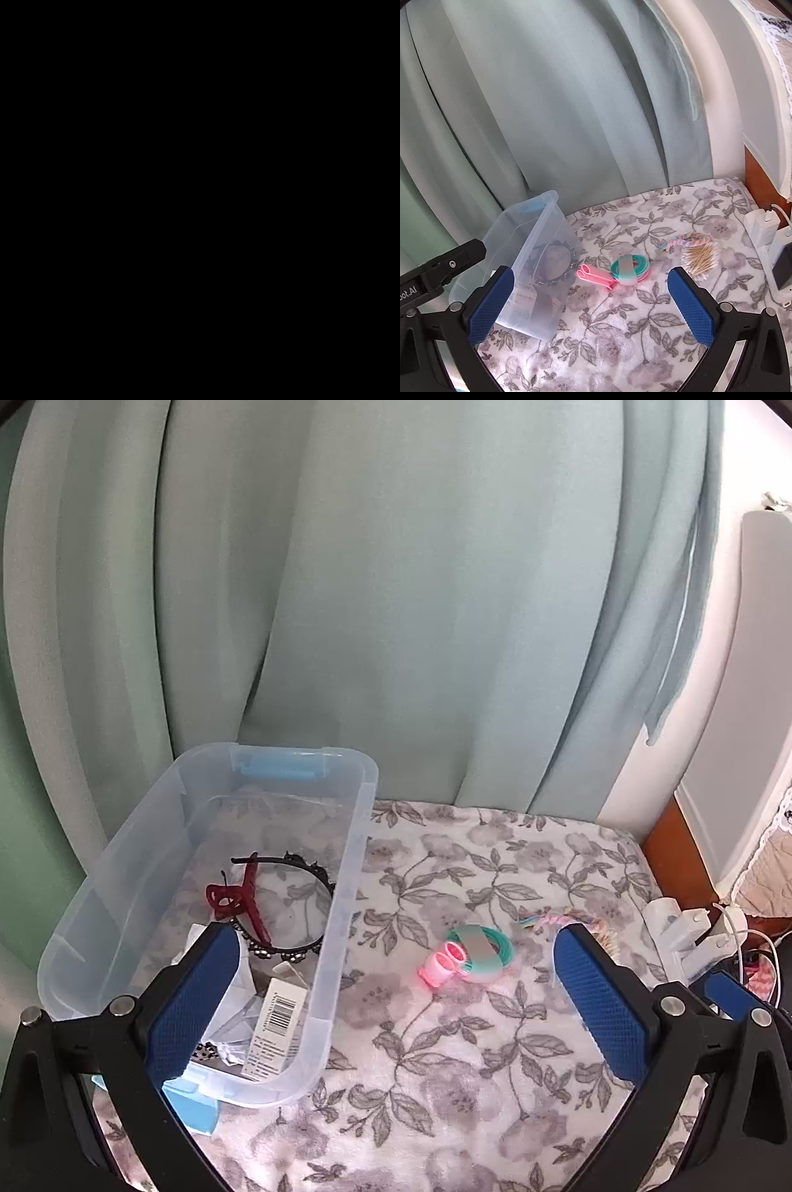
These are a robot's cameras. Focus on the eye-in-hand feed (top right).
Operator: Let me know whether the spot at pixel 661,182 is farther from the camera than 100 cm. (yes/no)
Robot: No
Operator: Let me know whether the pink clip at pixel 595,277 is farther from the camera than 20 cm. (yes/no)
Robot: Yes
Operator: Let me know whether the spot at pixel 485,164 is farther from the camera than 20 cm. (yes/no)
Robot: Yes
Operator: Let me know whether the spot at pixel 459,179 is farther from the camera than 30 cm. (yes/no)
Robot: Yes
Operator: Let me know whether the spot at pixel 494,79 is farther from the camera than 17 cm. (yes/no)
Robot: Yes
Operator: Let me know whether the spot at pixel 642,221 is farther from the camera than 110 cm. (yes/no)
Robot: No
